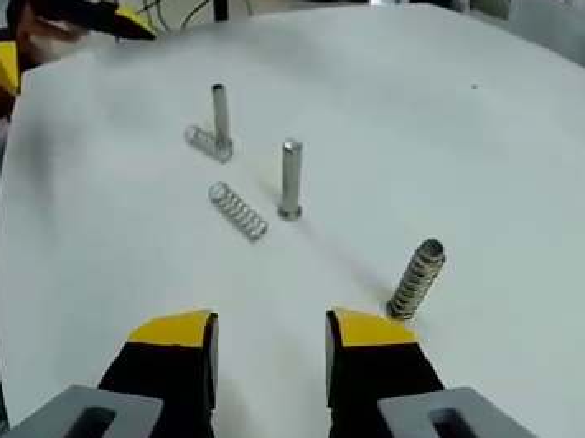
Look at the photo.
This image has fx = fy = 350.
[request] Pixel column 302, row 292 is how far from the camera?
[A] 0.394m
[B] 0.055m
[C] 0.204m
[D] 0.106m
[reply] C
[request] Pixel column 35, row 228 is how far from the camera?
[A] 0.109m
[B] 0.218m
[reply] B
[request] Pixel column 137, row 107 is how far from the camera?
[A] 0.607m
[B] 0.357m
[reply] B
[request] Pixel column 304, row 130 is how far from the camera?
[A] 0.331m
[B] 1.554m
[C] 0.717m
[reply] A
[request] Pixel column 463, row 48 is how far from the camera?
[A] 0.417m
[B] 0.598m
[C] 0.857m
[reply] B
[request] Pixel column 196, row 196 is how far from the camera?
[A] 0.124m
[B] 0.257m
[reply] B
